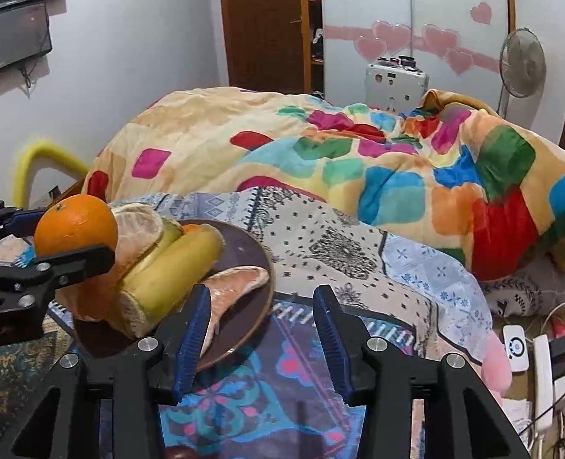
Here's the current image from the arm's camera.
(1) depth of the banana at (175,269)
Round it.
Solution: approximately 7 inches
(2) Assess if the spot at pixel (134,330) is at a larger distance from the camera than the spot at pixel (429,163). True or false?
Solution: false
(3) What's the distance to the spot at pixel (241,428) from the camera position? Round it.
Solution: approximately 6 inches
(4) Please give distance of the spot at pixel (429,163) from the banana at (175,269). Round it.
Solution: approximately 21 inches
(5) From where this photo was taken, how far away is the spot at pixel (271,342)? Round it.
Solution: approximately 8 inches
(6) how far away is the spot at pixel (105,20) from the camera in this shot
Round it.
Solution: approximately 38 inches
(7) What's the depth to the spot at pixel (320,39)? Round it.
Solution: approximately 62 inches
